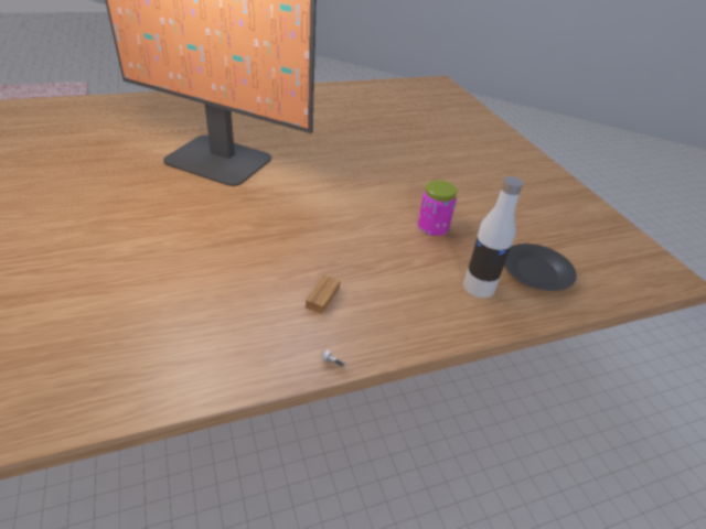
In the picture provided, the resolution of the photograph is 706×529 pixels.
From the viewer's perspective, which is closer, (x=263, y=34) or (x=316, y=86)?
(x=263, y=34)

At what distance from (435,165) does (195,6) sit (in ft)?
2.154

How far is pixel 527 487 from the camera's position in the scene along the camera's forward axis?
4.450ft

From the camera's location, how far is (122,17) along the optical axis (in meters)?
1.092

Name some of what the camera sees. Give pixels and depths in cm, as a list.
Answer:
- monitor (222, 69): 106.5 cm
- bottle (493, 241): 84.3 cm
- jar (437, 207): 100.7 cm
- plate (539, 267): 100.0 cm

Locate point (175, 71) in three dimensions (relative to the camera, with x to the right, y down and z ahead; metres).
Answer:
(-0.396, -0.433, 1.118)

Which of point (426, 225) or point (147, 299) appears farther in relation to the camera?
point (426, 225)

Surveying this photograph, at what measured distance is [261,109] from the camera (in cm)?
108.1

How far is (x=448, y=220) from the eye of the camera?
1036 millimetres

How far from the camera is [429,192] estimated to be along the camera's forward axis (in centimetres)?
100.2

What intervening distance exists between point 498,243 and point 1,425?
774 millimetres

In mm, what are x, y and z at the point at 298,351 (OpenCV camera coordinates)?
(-87, 138, 798)

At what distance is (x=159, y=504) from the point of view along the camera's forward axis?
4.106 ft

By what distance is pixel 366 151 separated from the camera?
52.06 inches

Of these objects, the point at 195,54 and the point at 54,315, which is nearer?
the point at 54,315

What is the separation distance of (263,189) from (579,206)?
74.9cm

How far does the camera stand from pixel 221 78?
1.079 m

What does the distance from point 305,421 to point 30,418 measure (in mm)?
873
